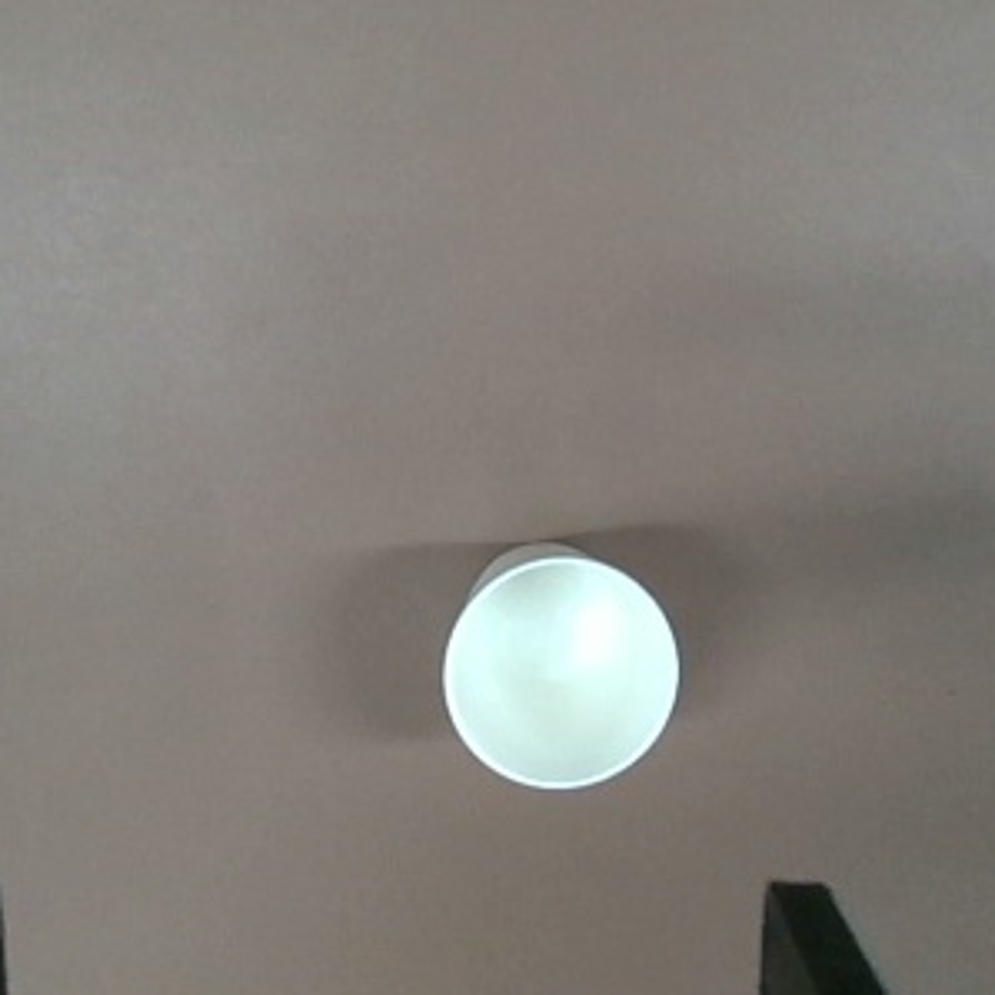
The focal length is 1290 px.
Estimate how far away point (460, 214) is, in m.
0.483
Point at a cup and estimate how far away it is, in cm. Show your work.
Location: (560, 650)
Edges: (508, 777), (612, 569)
Apparent size = √((612 − 508)² + (777 − 569)²) = 233 px
Actual size ≈ 7.9 cm
Distance from the camera = focal length × actual size / apparent size = 1290 × 7.9 / 233 = 43.7 cm
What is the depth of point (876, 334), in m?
0.491
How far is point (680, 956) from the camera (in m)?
0.522
